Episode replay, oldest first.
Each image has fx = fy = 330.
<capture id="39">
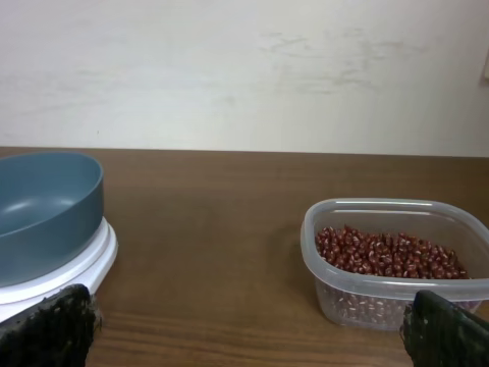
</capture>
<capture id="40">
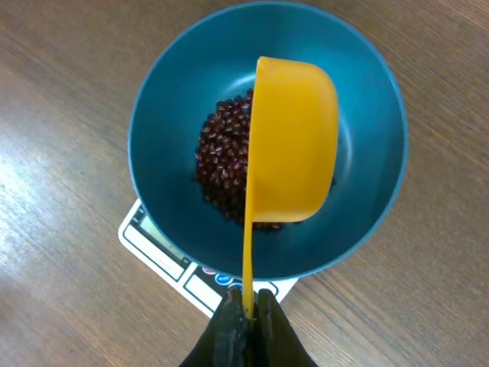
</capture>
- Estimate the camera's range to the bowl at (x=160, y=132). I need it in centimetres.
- 23.5 centimetres
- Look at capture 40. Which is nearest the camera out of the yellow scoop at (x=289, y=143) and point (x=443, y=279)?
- the yellow scoop at (x=289, y=143)
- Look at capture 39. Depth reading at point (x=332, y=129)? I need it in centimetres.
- 60.1 centimetres
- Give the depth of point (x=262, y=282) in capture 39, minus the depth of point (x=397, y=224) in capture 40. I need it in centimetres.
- 5.9 centimetres
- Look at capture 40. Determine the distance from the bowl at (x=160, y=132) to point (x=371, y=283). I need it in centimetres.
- 21.3 centimetres
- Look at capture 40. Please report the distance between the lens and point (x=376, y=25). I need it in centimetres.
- 28.8 centimetres
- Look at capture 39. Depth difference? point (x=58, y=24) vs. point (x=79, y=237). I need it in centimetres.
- 26.5 centimetres
